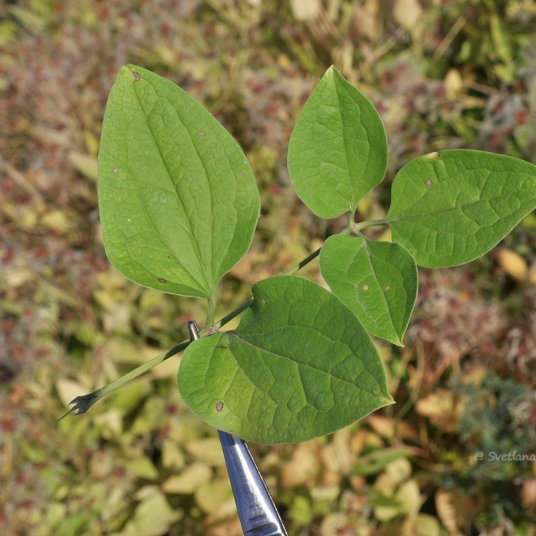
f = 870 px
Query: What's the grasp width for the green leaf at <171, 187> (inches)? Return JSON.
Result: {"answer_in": 1.5}
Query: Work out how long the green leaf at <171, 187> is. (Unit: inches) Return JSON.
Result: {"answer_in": 2.3}
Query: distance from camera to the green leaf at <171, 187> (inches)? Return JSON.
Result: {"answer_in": 8.3}
